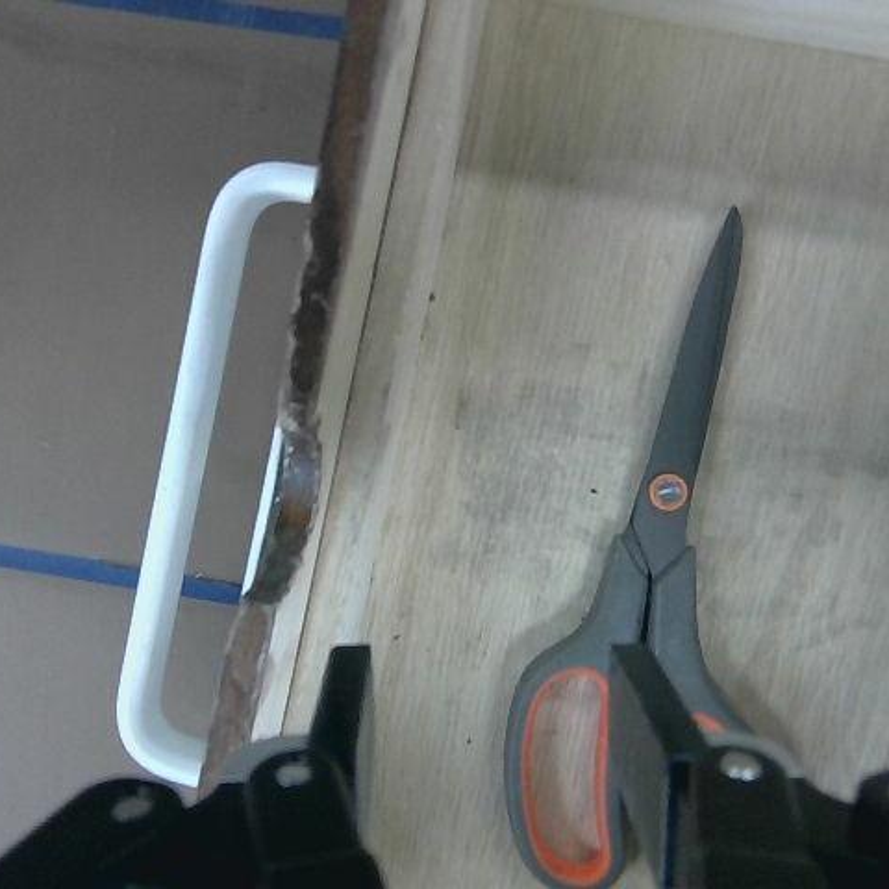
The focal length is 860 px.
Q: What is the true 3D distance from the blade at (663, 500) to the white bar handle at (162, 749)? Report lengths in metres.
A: 0.152 metres
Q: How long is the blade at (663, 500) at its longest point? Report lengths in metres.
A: 0.093 metres
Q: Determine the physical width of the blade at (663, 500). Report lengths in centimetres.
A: 1.3 centimetres
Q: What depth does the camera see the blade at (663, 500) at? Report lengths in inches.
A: 9.4 inches
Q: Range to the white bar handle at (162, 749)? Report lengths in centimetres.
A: 22.7 centimetres
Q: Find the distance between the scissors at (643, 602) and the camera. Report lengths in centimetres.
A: 24.0 centimetres
